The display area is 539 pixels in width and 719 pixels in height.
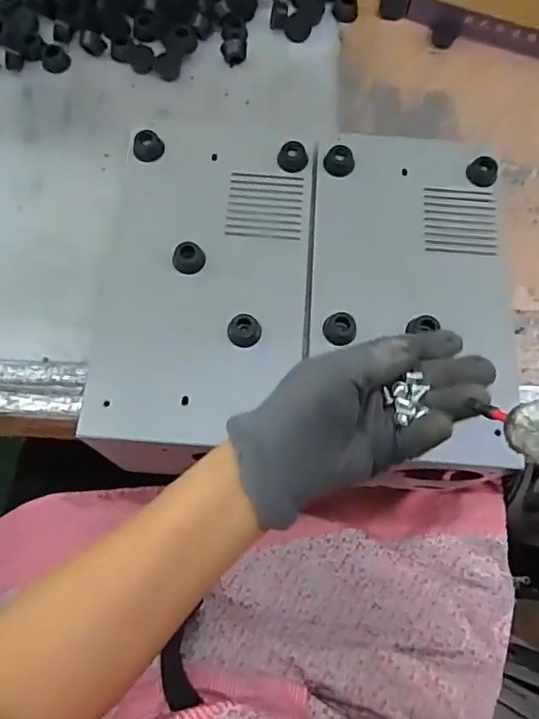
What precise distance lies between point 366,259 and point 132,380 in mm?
201

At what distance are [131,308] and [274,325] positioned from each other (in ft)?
0.358

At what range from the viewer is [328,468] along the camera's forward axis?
0.300 meters

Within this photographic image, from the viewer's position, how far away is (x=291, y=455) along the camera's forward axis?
0.294m

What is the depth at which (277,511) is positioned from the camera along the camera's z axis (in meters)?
0.294

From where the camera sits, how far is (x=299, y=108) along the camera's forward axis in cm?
49.4

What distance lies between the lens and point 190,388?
40.3 cm

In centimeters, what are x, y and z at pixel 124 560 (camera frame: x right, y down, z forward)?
(-7.5, 10.3, 28.7)

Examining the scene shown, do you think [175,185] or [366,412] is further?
[175,185]

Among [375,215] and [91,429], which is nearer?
[91,429]

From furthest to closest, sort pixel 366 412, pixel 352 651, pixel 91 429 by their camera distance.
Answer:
1. pixel 352 651
2. pixel 91 429
3. pixel 366 412

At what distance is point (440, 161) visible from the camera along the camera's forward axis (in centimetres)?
46.4

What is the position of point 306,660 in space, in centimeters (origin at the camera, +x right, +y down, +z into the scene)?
(2.9, 23.3, 43.2)

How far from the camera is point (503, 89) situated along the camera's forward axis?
510mm

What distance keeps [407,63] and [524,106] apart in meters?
0.113

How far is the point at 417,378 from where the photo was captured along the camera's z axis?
330 millimetres

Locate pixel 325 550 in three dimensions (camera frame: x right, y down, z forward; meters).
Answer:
(0.053, 0.180, 0.526)

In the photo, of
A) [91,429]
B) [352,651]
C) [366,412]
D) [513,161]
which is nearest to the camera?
[366,412]

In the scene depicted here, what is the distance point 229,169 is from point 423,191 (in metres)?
0.160

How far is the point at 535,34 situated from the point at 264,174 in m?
0.283

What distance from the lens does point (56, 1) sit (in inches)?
19.30

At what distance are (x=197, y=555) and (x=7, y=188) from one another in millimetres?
348

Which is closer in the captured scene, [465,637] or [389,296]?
[389,296]
